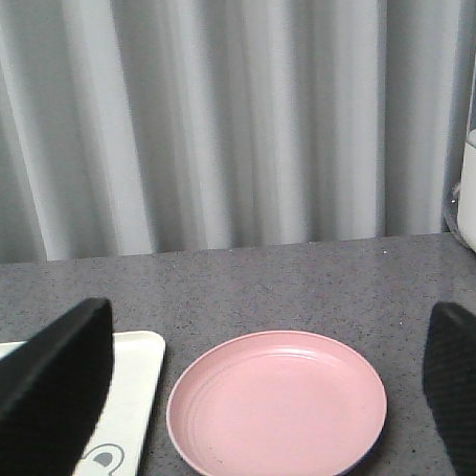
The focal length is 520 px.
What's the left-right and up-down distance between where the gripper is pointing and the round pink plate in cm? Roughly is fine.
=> 0 cm to the right, then 28 cm down.
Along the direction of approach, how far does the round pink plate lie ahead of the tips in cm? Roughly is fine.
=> 29 cm.
